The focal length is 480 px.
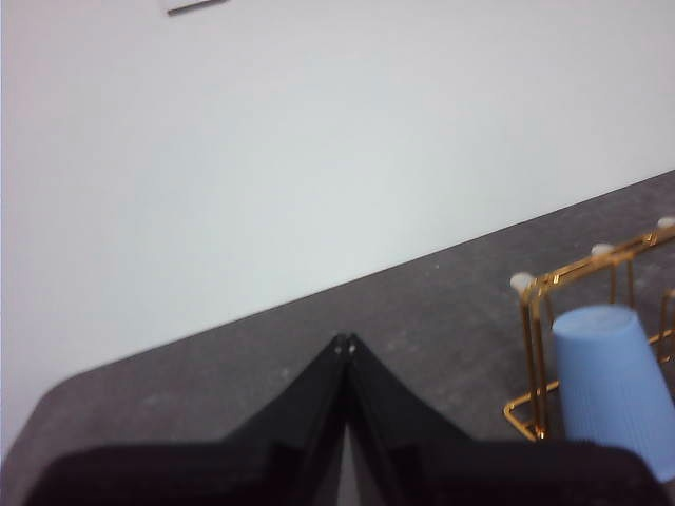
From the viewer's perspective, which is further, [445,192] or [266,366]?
[445,192]

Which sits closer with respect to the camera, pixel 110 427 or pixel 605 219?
pixel 110 427

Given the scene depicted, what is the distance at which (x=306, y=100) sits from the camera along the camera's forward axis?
71.1 cm

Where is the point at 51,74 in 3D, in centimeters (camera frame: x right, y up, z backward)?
(-38.0, 23.2, -62.0)

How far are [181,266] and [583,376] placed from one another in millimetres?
586

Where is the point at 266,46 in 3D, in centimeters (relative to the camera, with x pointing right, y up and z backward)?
(-11.1, 29.0, -67.4)

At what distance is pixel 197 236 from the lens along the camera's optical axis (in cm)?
73.1

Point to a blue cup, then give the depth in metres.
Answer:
(614, 383), 0.322 metres

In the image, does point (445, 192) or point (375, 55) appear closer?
point (375, 55)

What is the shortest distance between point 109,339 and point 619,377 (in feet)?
2.266

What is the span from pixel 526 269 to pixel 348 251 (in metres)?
0.282

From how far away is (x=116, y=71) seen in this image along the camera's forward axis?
2.091 feet

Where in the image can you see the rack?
[537, 349]

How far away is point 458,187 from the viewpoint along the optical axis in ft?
2.688

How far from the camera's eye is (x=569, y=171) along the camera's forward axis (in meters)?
0.864

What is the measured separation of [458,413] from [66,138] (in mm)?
603

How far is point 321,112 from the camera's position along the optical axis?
2.369 ft

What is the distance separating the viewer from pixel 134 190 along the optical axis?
687 millimetres

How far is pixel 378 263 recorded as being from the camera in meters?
0.827
